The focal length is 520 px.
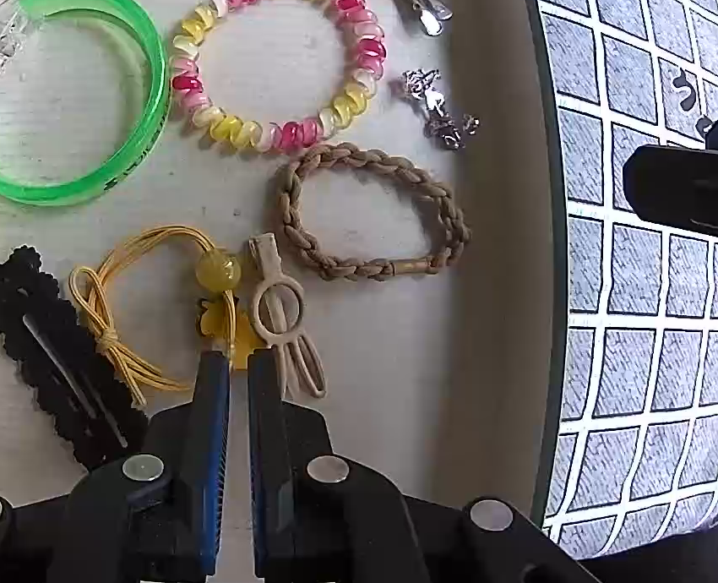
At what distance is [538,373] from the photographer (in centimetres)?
16.8

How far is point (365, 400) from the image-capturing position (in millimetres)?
177

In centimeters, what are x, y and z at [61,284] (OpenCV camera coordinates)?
(-9.4, -0.1, 14.8)

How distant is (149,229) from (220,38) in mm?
70

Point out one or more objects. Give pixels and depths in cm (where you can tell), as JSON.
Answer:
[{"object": "shallow white tray", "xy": [507, 10], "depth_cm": 17.0}, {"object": "black snap clip", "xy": [51, 348], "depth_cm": 14.4}, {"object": "silver charm", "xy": [439, 107], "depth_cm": 18.0}, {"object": "pink-yellow coil bracelet", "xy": [279, 61]}, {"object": "green bangle", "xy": [59, 95]}, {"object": "braided tan bracelet", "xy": [372, 213]}]

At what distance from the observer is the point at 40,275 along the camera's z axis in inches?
5.59

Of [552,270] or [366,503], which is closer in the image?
[366,503]

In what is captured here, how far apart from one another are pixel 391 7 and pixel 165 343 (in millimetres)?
145

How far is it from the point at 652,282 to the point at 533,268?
3.45 inches

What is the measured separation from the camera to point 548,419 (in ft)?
0.53

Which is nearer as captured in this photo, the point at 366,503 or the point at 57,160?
the point at 366,503

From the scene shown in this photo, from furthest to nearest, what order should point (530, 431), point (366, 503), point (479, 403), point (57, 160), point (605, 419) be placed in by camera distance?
1. point (605, 419)
2. point (479, 403)
3. point (530, 431)
4. point (57, 160)
5. point (366, 503)

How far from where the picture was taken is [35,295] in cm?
14.2

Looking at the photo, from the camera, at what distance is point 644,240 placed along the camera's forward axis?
21.3 cm

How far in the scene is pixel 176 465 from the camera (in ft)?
0.24

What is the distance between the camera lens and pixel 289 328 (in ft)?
0.55

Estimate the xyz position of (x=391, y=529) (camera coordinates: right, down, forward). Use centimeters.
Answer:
(0.6, 3.1, 6.4)

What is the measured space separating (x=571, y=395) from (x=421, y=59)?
0.474 ft
